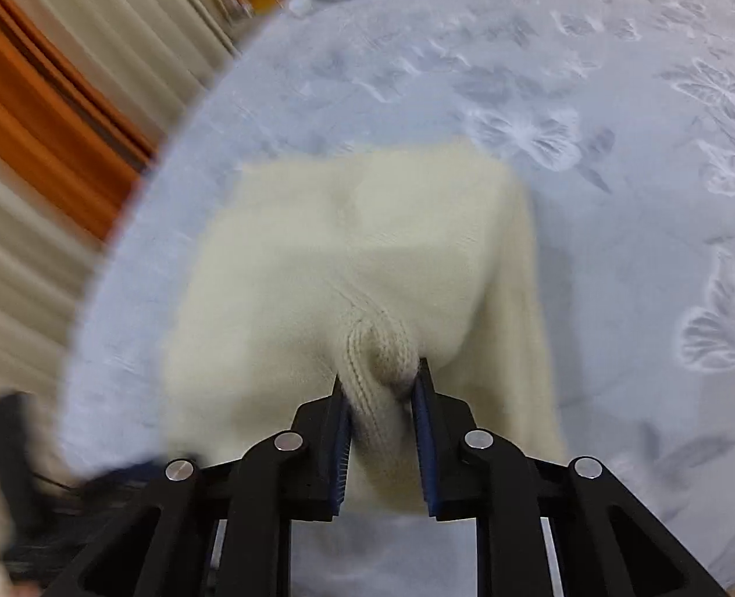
Which of the two, the spot at pixel (156, 34) or the spot at pixel (321, 539), is further from the camera?
Answer:
the spot at pixel (156, 34)
What depth would a depth sensor at the camera report for the spot at pixel (432, 15)? Answer in cm.
Answer:
48.2cm
Please tell me the depth of the spot at pixel (274, 257) as seen from the camera. Answer in cm.
Answer:
21.4cm
Depth estimate for the spot at pixel (156, 118), please. Answer in cm.
Answer:
120.2cm
In this picture, how far from the camera is the spot at pixel (195, 81)? Answer in cm.
Answer:
134.7cm
